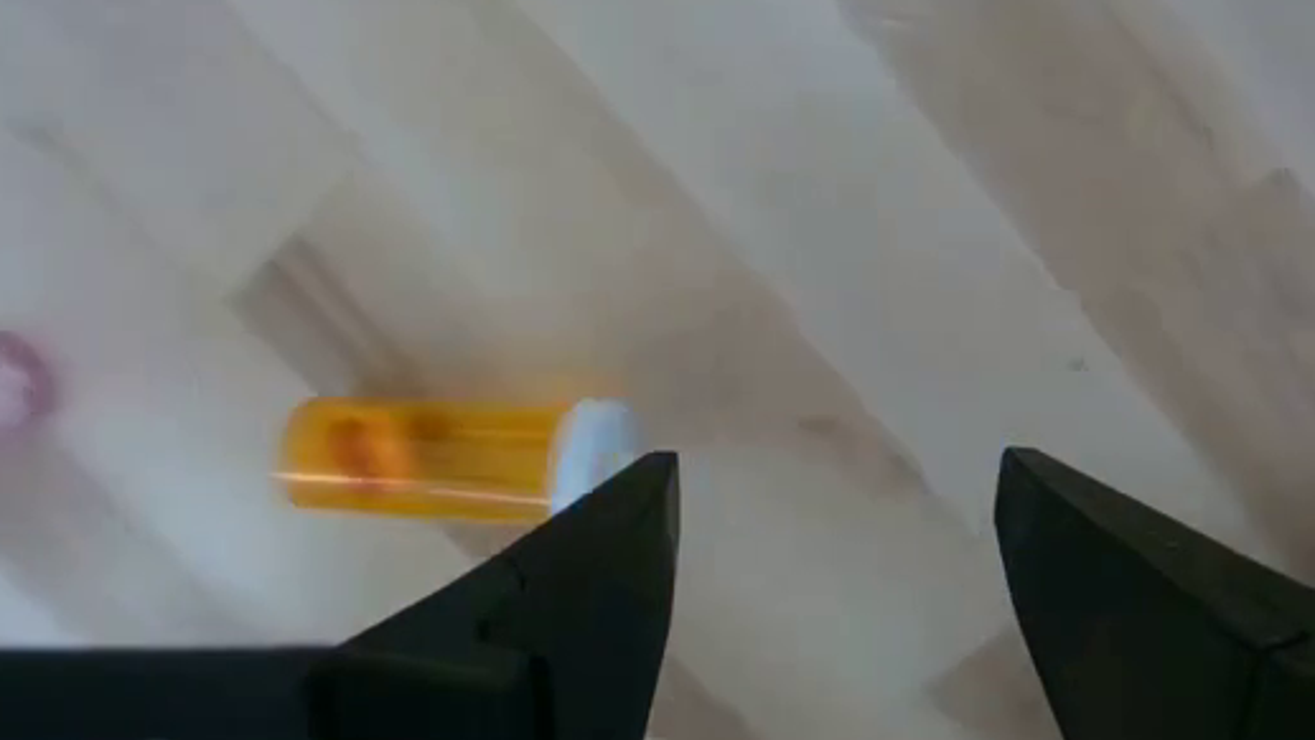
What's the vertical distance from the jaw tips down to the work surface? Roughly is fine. The tips are 2 in up.
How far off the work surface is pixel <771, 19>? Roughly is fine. Its height is 0 in.
